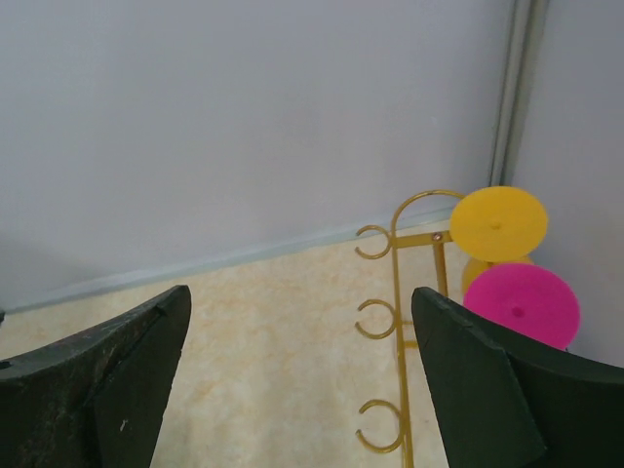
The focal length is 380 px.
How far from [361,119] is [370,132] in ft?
0.10

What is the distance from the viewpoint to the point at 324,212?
75.1 centimetres

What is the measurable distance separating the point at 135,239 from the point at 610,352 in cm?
81.1

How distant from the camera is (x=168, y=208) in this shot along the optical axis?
0.71 metres

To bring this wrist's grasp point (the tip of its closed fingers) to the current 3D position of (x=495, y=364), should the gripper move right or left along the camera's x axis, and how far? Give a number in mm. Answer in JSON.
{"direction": "right", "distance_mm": 44}

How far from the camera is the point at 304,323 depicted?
692mm

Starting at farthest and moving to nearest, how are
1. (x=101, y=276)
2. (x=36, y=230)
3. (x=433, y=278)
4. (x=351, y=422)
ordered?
(x=101, y=276)
(x=36, y=230)
(x=433, y=278)
(x=351, y=422)

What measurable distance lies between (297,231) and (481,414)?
2.338ft

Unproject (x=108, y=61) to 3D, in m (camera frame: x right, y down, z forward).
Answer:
(-0.261, -0.225, 0.485)

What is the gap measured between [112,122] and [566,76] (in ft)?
1.96

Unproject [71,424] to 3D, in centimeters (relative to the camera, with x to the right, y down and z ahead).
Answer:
(-4.6, 3.6, 7.2)

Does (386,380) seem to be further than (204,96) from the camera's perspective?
Yes

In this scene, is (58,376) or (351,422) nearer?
(58,376)

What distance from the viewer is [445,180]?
702 millimetres

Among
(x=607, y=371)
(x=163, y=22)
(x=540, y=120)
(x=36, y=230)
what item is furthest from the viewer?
(x=36, y=230)

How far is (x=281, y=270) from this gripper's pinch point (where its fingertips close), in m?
0.63

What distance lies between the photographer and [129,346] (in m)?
0.10

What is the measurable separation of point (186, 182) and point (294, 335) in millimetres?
330

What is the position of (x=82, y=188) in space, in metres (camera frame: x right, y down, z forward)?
(-0.399, -0.084, 0.659)

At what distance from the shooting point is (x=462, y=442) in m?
0.10

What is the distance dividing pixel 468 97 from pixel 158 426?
1.934 ft

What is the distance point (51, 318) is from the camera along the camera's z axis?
0.88 m

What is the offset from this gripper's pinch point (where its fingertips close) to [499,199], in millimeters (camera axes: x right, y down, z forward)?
(165, -53, 178)

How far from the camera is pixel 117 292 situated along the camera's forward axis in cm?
86.4

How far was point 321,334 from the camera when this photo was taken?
2.202 ft

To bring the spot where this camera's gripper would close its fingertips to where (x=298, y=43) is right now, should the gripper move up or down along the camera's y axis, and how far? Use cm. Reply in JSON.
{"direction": "up", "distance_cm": 26.6}

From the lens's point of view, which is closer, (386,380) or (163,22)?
(163,22)
